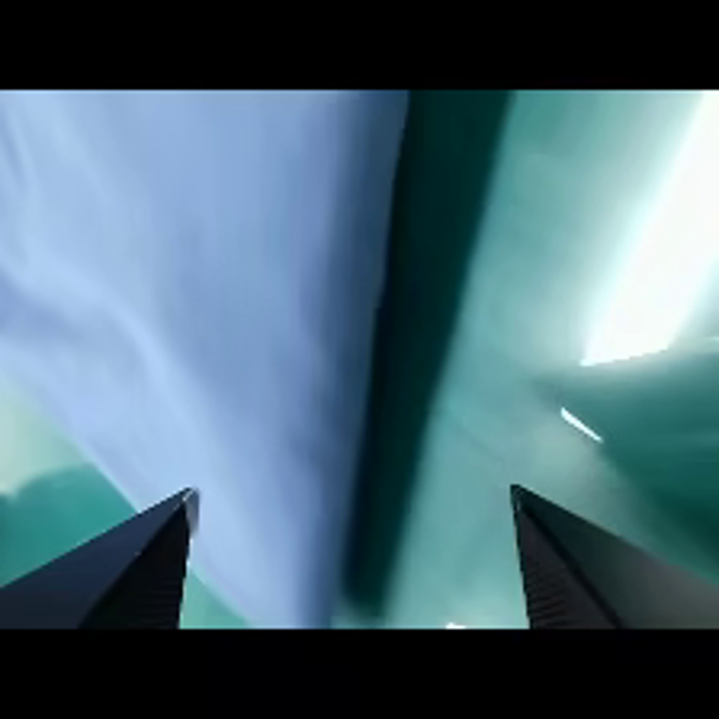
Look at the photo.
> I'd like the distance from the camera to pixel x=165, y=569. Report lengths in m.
0.148 m
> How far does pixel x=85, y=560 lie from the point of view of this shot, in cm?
12.8 cm
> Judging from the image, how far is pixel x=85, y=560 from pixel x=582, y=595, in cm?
8.6 cm
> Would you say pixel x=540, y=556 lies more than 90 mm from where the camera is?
yes
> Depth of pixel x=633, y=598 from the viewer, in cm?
11.2 cm
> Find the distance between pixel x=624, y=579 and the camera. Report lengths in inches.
4.6 in
